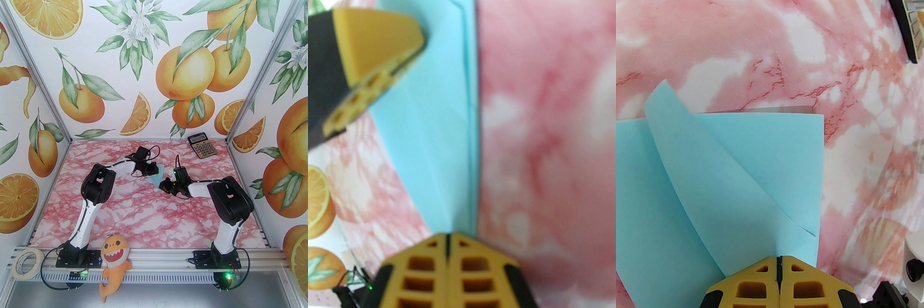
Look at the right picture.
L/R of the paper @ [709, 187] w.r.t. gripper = left
